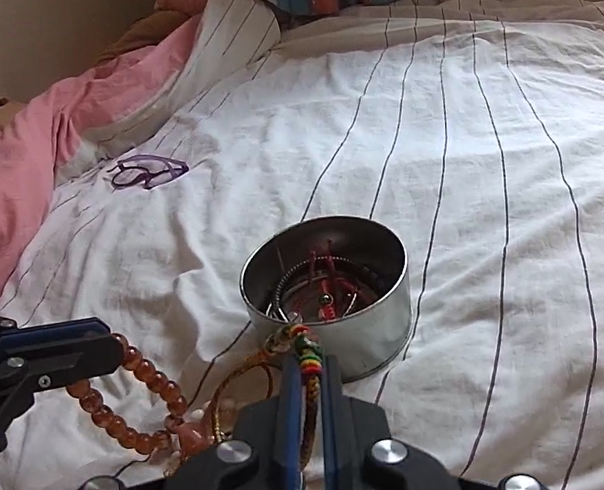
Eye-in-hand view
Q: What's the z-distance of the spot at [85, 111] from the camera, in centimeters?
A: 54.6
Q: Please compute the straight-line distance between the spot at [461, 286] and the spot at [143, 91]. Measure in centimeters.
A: 57.1
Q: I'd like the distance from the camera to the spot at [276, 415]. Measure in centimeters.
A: 9.2
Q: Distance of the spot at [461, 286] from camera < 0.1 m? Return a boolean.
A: false
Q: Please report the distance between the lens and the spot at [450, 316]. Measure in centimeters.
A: 23.8
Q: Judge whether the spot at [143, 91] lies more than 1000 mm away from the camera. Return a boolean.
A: false
